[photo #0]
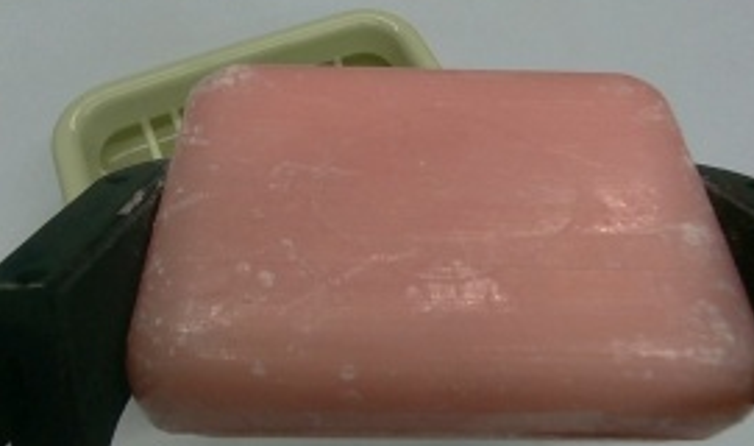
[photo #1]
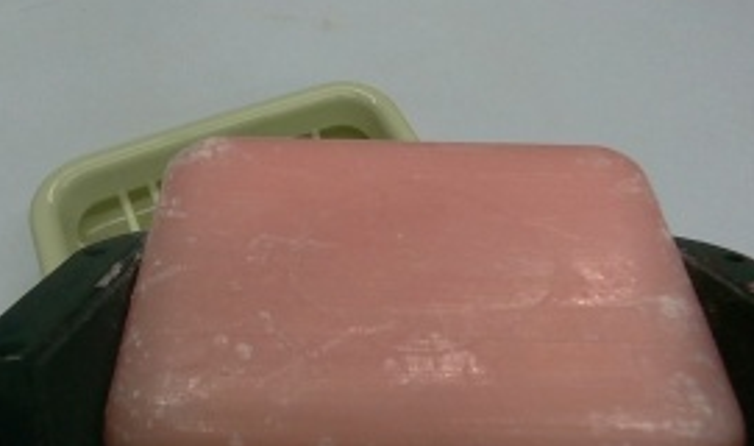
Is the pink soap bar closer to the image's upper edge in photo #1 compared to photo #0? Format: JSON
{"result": "no"}
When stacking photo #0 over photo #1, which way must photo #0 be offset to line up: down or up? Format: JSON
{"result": "down"}
